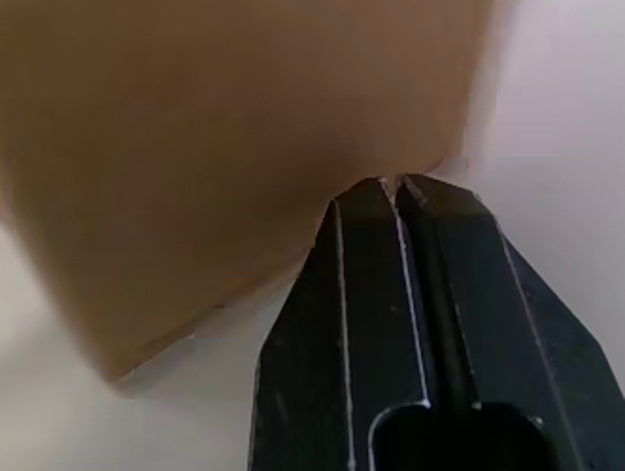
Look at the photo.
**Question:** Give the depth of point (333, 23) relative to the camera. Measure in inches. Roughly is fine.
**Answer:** ~3 in

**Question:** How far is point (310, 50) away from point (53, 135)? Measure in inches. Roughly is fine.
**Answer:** ~1 in

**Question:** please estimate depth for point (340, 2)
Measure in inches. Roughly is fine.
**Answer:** ~3 in

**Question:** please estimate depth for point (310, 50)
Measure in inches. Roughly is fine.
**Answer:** ~3 in

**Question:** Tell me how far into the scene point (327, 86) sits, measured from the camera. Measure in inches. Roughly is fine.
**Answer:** ~3 in

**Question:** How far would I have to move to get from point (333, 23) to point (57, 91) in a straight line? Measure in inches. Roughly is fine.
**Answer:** ~1 in

